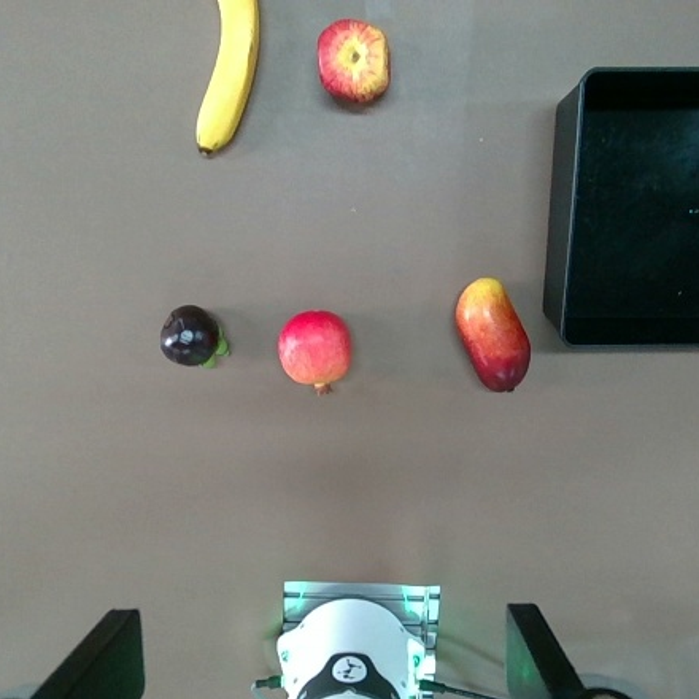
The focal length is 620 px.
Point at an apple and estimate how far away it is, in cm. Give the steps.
Pixel: (353, 54)
Endpoints: (318, 61), (388, 61)
Apparent span = 388 - 318 = 70 px
Real span ≈ 6.3 cm
Depth = focal length * real span / apparent span = 620 * 6.3 / 70 = 55.8 cm
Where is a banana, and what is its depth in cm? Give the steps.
Pixel: (226, 96)
Endpoints: (211, 74), (251, 81)
Apparent span = sqrt((251 - 211)^2 + (81 - 74)^2) = 41 px
Real span ≈ 3.7 cm
Depth = focal length * real span / apparent span = 620 * 3.7 / 41 = 56.0 cm
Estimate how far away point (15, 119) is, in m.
0.612
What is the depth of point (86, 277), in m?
0.658
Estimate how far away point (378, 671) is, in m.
0.702
